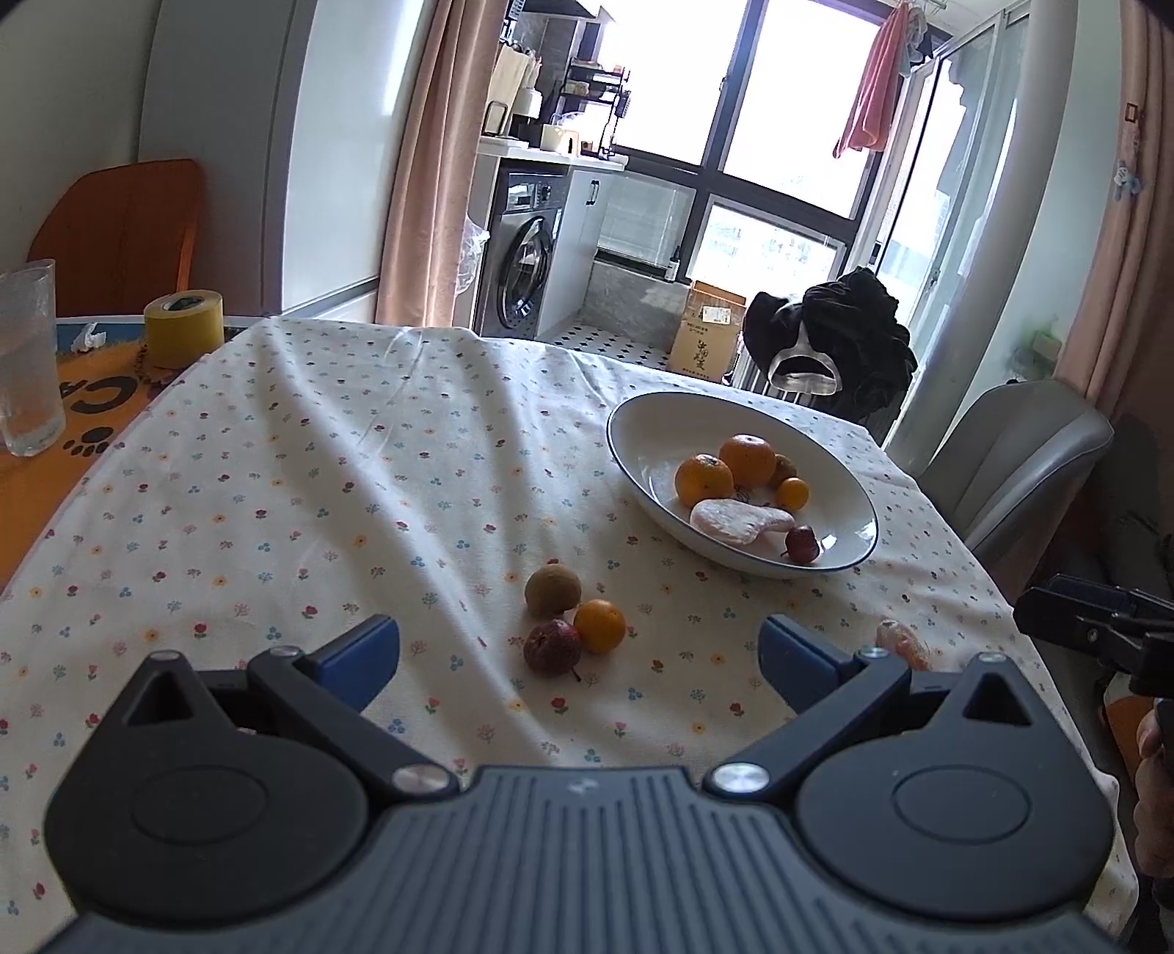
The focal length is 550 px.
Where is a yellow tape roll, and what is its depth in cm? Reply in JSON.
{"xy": [185, 323], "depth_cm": 36.7}
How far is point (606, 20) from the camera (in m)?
1.966
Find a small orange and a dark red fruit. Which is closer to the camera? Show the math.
Small orange: pixel (703, 478), depth ≈ 35.3 cm
Dark red fruit: pixel (552, 650), depth ≈ 23.5 cm
Comparison: 23.5 < 35.3
Answer: dark red fruit
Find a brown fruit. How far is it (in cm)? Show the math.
Position in the image: (552, 591)
Edges: (526, 602), (578, 578)
Size in the image = √((578 - 526)² + (602 - 578)²) = 57 px
Physical size ≈ 2.8 cm
Distance = focal length · physical size / size in the image = 550 · 2.8 / 57 = 27.0 cm
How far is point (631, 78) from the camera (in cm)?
228.6
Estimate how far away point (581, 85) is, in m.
2.244
